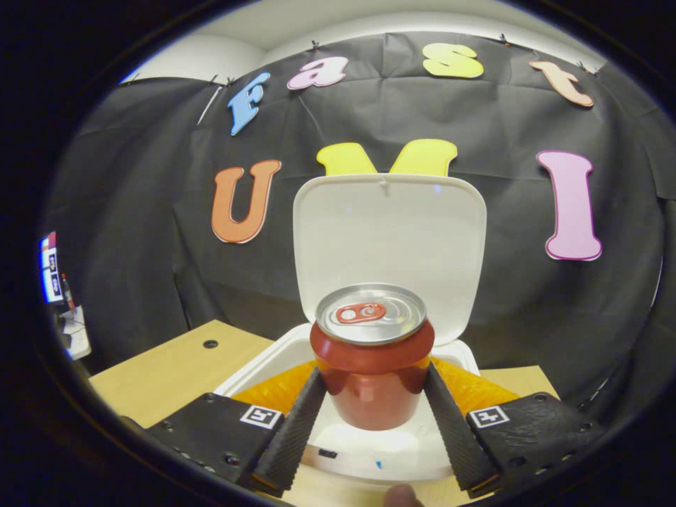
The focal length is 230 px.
Of the spot at 271,134 and the spot at 239,376, the one farther from the camera is the spot at 271,134.
Measured from the camera, the spot at 394,115 is 48.3 centimetres away.
Seen from the camera, the spot at 360,233 lies further off than the spot at 433,196 by about 3.1 centimetres.
From the spot at 363,200 to the white square lid @ 390,242 it is 5.3 centimetres.
The camera depth at the white square lid @ 390,242 is 20.9 centimetres.
The range from the camera to the spot at 465,242 is 18.2 centimetres.
From the viewpoint of this photo, the spot at 363,200 is 20.9 centimetres away.
